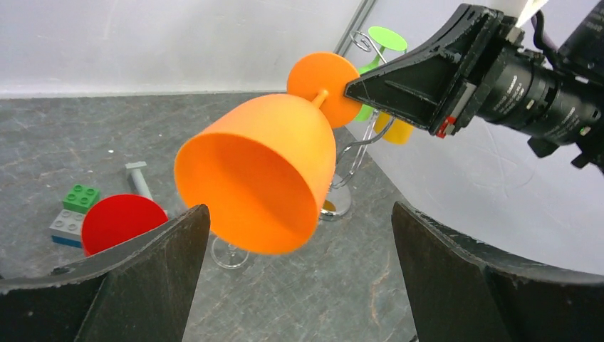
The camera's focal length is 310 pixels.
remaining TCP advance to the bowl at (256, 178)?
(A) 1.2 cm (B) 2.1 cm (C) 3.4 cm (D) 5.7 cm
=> C
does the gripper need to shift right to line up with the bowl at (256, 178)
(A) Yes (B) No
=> B
